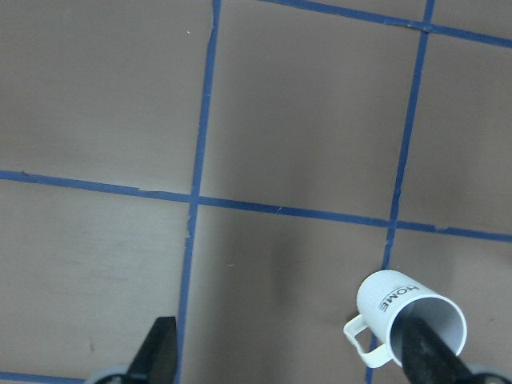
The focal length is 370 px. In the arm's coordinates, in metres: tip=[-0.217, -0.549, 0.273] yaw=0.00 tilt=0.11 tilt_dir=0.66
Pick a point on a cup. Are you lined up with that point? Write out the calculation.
Cup: at (390, 296)
Spot straight below the gripper: (249, 231)
Gap right in the image ≈ 0.142 m
Gap up in the image ≈ -0.063 m
Image right, in the arm's axes = (cos(yaw), sin(yaw)) = (cos(0.00), sin(0.00)) = (1.000, 0.000)
Image up, in the arm's axes = (-sin(yaw), cos(yaw)) = (0.000, 1.000)
Move = gap right × image right + gap up × image up = 0.142 × (1.000, 0.000) + (-0.063) × (0.000, 1.000) = (0.142, -0.063) m
Goal = tip + move = (-0.217, -0.549) + (0.142, -0.063) = (-0.075, -0.612) m
Distance to move = √(0.142² + (-0.063)²) = 0.155 m
Lined up (within 0.02 m)? 0.155 ≥ 0.02, so no
